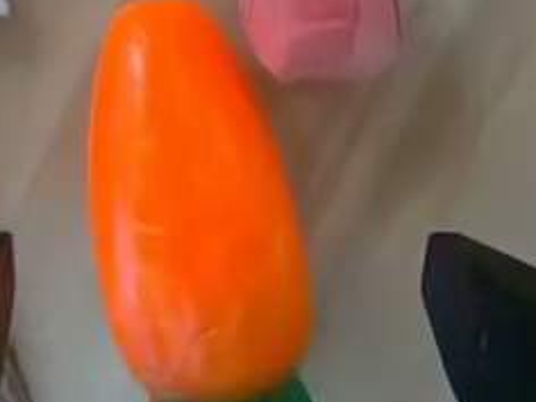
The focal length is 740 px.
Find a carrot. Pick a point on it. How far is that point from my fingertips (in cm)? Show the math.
Where the fingertips would meet: at (237, 272), depth ≈ 11.0 cm
Carrot: at (191, 205), depth ≈ 12.3 cm
Ahead = object depth - fingertip depth = 12.3 - 11.0 = 1.3 cm
Right of the fingertips ≈ -0.6 cm
Down from the fingertips ≈ -0.9 cm
Total distance = √(ahead² + right² + down²) = √(1.3² + (-0.6)² + (-0.9)²) = 1.7 cm
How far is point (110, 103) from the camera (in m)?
0.130
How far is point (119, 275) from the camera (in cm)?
12.7
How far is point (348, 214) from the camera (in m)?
0.157
